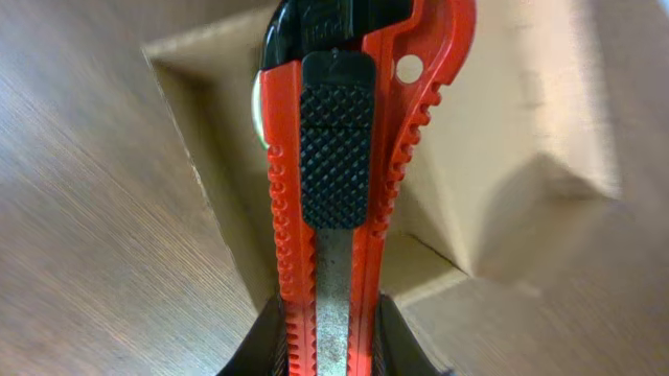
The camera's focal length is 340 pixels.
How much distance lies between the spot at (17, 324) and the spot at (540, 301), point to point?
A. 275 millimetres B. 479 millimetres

B.

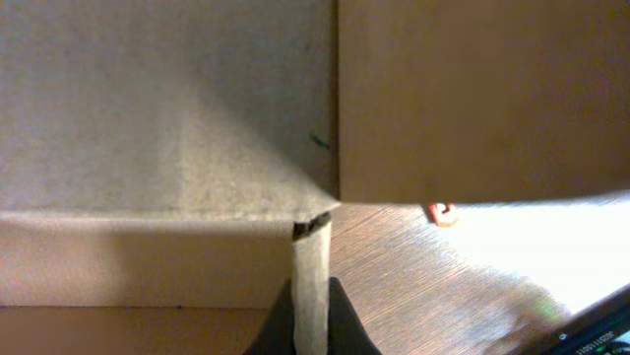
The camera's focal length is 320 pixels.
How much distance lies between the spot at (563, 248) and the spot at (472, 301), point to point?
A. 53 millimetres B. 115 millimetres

B.

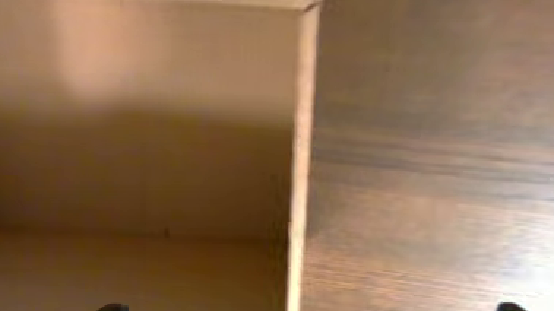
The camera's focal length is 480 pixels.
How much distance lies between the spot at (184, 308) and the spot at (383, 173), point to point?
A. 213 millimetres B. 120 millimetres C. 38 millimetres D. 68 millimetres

B.

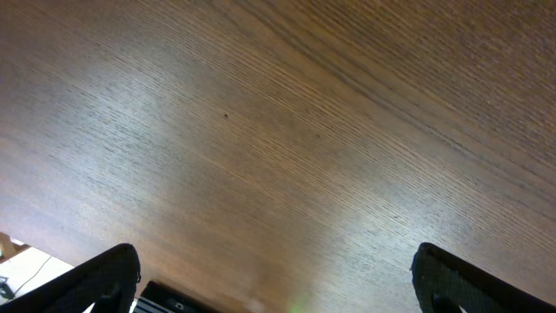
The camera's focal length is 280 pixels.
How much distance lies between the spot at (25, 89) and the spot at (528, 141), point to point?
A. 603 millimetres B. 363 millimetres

B.

